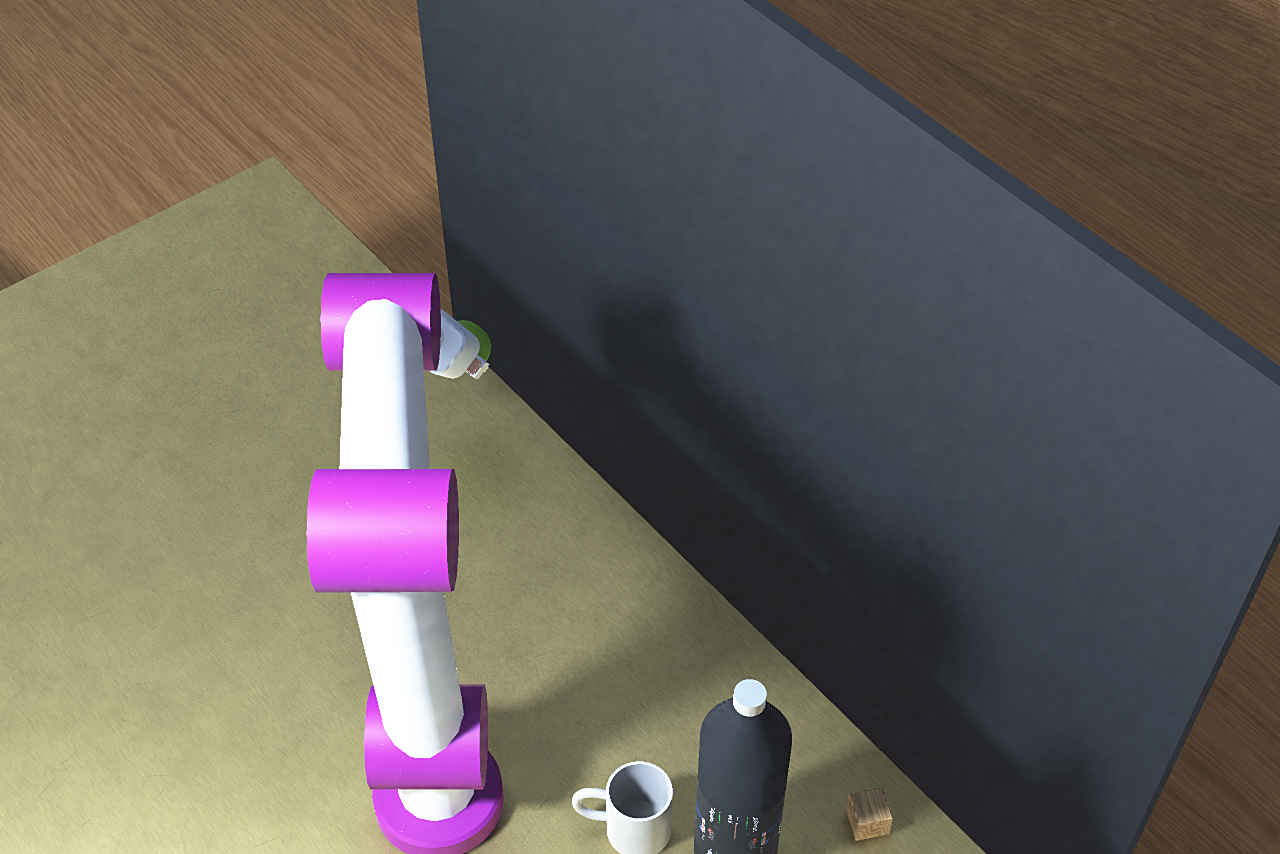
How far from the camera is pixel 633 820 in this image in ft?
5.889

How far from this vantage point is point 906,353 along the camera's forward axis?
2.016 metres

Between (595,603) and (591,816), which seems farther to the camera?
(595,603)

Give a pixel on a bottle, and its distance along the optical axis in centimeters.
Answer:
(742, 774), 165.8 centimeters

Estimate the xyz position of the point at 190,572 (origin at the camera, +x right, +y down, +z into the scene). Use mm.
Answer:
(-530, 172, 2091)

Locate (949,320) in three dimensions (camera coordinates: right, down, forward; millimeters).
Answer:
(335, -115, 1918)

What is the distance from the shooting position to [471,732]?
1.744 metres

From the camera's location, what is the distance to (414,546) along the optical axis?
143.8 centimetres

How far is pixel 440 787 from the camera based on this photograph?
1.774m

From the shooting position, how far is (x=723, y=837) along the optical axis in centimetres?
176.0

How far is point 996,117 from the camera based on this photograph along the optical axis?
13.207 feet

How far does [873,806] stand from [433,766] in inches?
18.34

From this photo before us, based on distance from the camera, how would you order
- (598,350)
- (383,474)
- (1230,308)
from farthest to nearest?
1. (1230,308)
2. (598,350)
3. (383,474)

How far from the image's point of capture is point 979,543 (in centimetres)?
209.4

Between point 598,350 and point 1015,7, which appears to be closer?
point 598,350

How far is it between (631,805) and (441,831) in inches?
8.06

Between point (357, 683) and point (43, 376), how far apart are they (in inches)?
25.39

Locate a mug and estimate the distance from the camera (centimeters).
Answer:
[633, 808], 189.1 centimeters

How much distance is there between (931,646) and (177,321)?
1.082 meters
